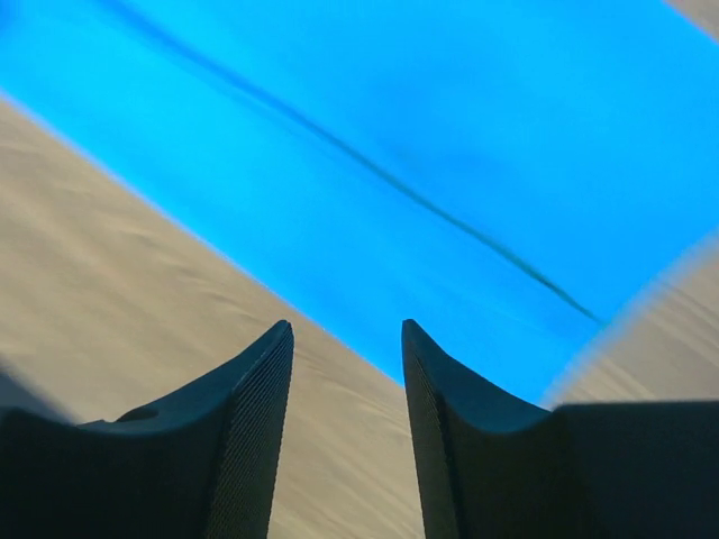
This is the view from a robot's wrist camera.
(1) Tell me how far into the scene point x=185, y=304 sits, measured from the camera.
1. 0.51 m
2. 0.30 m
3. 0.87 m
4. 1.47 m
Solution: 2
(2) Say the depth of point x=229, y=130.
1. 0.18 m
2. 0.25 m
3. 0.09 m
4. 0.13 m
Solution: 2
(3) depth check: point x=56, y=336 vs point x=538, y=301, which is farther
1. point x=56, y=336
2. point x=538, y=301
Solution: 1
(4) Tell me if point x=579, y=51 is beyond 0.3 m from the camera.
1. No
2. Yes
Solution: 1
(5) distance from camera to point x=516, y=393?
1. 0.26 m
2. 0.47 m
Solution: 1
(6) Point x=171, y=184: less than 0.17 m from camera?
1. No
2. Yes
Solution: 1
